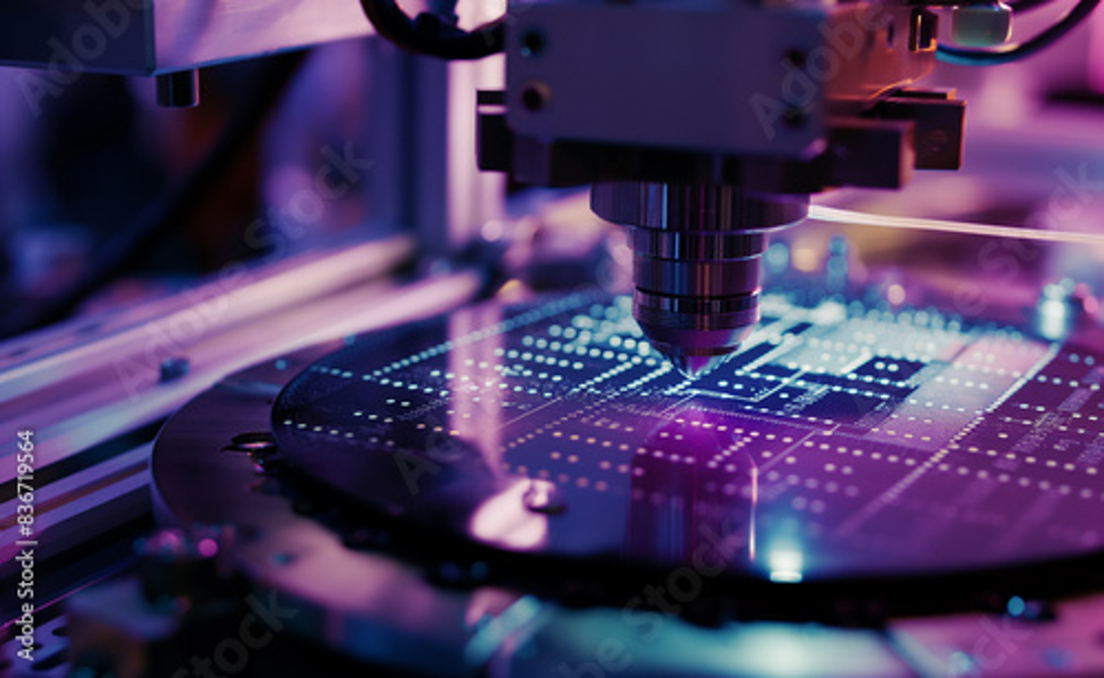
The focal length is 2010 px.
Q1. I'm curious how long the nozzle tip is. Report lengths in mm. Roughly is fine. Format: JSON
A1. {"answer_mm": 19}

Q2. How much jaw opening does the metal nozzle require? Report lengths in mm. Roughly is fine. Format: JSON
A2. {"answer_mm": 52}

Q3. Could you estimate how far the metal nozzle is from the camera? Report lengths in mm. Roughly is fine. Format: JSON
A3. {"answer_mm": 555}

